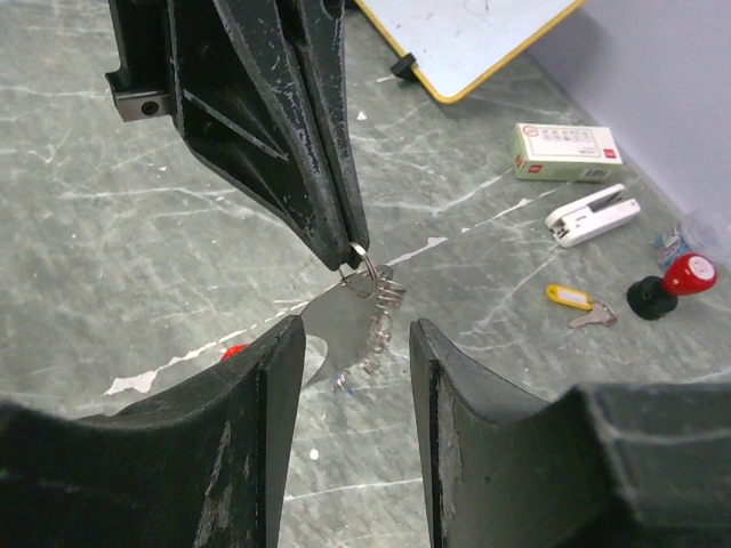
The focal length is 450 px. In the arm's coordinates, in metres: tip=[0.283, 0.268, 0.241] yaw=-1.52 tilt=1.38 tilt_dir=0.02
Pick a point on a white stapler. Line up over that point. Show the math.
White stapler: pixel (592, 216)
Going straight down, the gripper lands at: (329, 430)
Error right in the image ≈ 0.257 m
Error up in the image ≈ 0.211 m
Image right, in the arm's axes = (cos(yaw), sin(yaw)) = (cos(-1.52), sin(-1.52)) = (0.051, -0.999)
Image up, in the arm's axes = (-sin(yaw), cos(yaw)) = (0.999, 0.051)
Move = error right × image right + error up × image up = 0.257 × (0.051, -0.999) + 0.211 × (0.999, 0.051) = (0.224, -0.246) m
Goal = tip + move = (0.283, 0.268) + (0.224, -0.246) = (0.507, 0.022) m
Distance to move = √(0.224² + (-0.246)²) = 0.333 m
Already lined up (within 0.02 m)? 0.333 ≥ 0.02, so no
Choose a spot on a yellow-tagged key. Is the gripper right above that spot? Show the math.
Yellow-tagged key: pixel (564, 296)
Going straight down, the gripper lands at: (329, 430)
Error right in the image ≈ 0.223 m
Error up in the image ≈ 0.130 m
Image right, in the arm's axes = (cos(yaw), sin(yaw)) = (cos(-1.52), sin(-1.52)) = (0.051, -0.999)
Image up, in the arm's axes = (-sin(yaw), cos(yaw)) = (0.999, 0.051)
Move = error right × image right + error up × image up = 0.223 × (0.051, -0.999) + 0.130 × (0.999, 0.051) = (0.141, -0.216) m
Goal = tip + move = (0.283, 0.268) + (0.141, -0.216) = (0.424, 0.052) m
Distance to move = √(0.141² + (-0.216)²) = 0.258 m
Lined up (within 0.02 m)? 0.258 ≥ 0.02, so no
